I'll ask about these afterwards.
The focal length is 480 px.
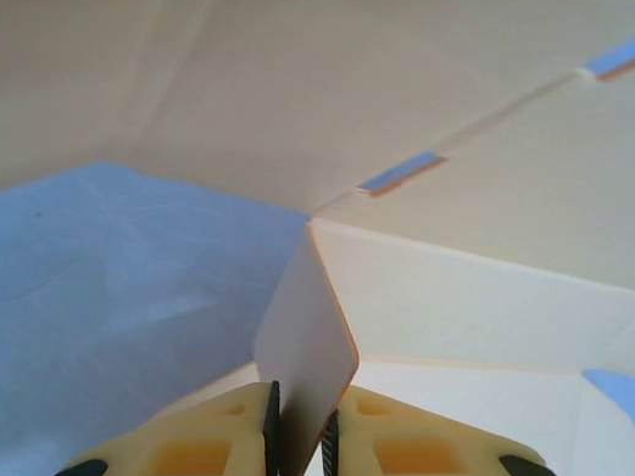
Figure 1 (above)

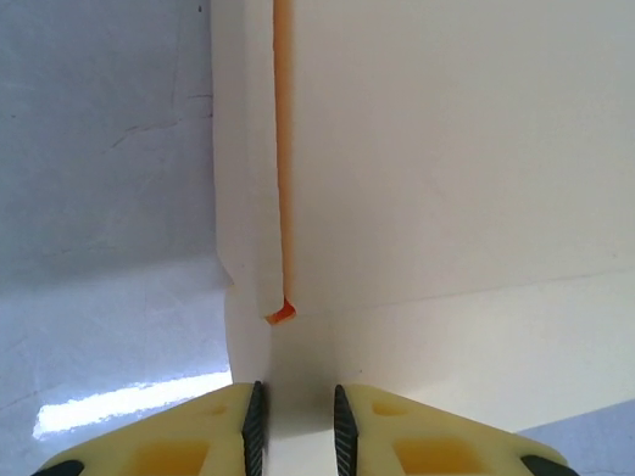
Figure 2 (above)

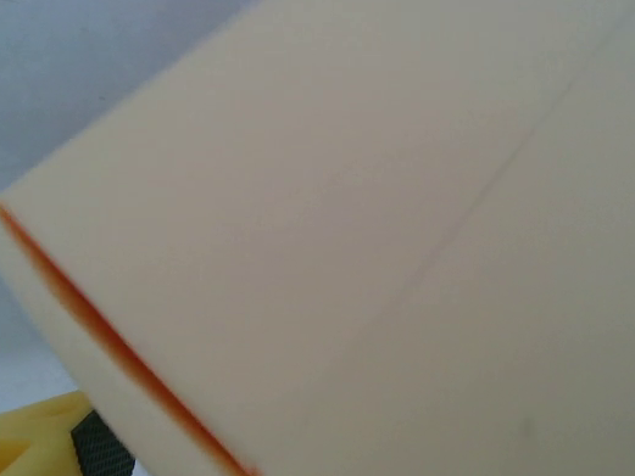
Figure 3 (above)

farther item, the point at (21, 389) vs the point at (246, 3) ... the point at (246, 3)
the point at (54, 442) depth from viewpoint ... 6.5 centimeters
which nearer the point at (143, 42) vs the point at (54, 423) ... the point at (54, 423)
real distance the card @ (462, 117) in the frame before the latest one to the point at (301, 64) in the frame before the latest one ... 3.4 centimeters
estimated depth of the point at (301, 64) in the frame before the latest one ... 7.9 centimeters
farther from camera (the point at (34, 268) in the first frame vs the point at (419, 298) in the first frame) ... the point at (419, 298) in the first frame
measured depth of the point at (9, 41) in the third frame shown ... 15.0 centimeters
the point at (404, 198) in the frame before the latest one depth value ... 9.1 centimeters
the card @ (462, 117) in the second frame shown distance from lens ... 9.3 centimeters
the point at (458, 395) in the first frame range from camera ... 17.6 centimeters
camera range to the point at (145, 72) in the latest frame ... 16.4 centimeters
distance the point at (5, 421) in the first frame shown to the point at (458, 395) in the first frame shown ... 14.2 centimeters
